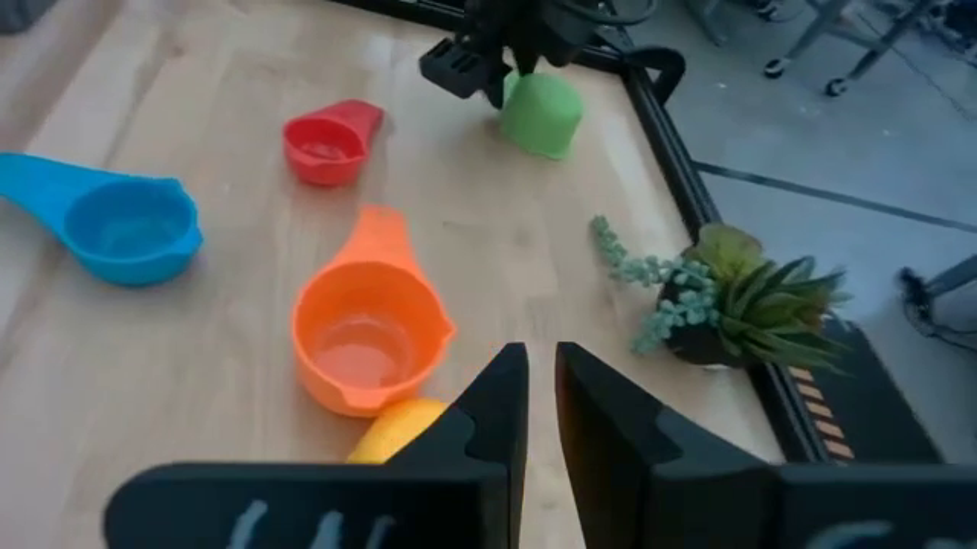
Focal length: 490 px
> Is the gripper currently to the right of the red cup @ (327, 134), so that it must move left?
yes
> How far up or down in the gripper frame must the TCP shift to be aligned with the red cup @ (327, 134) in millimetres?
up by 25
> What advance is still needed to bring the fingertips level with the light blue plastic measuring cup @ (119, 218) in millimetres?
193
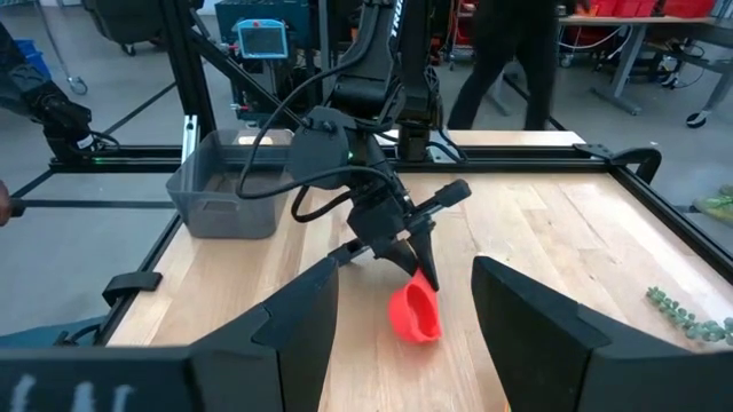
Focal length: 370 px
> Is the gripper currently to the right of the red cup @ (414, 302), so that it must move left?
no
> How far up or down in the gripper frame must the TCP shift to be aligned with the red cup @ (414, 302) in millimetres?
down by 173
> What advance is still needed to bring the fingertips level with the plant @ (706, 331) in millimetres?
213
